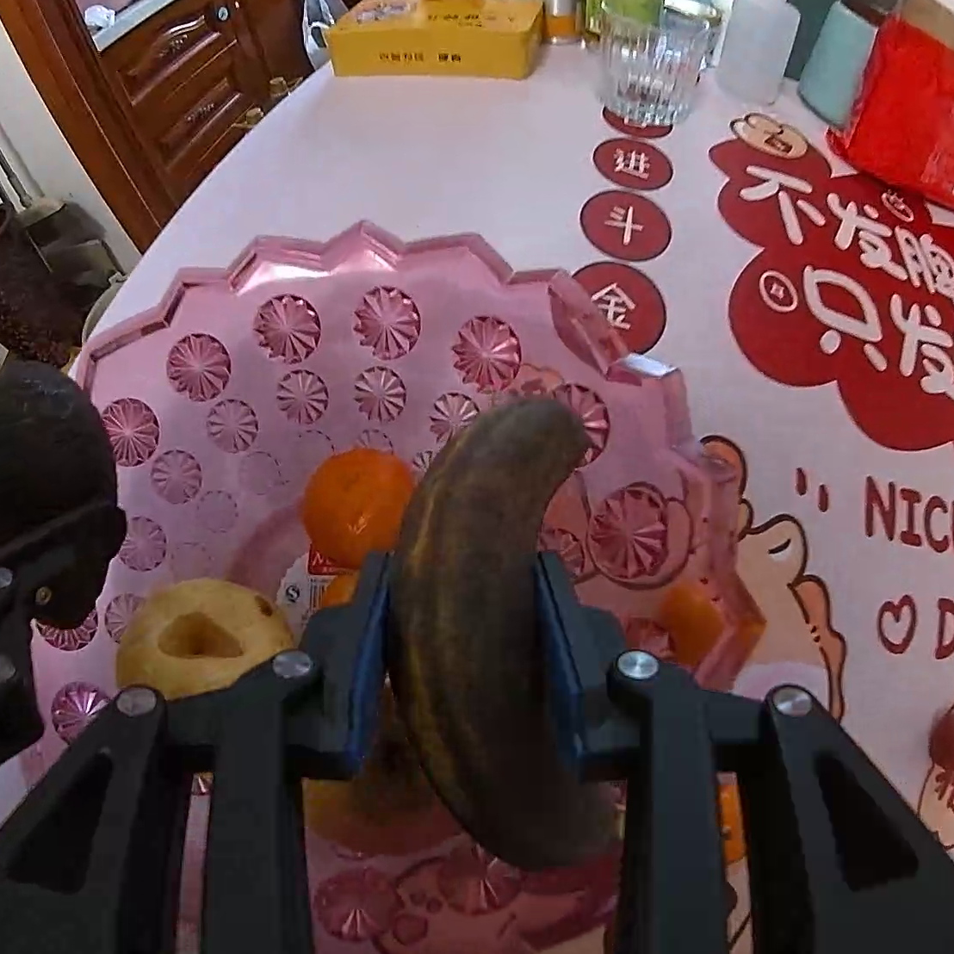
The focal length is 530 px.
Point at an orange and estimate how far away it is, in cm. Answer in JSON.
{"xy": [357, 493], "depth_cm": 18.1}
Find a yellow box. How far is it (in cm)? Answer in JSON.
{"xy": [434, 34], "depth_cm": 34.7}
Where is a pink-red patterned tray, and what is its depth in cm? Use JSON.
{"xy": [290, 357], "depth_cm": 21.2}
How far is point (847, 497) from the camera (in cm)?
20.4
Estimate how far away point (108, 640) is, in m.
0.166
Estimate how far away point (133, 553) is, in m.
0.187
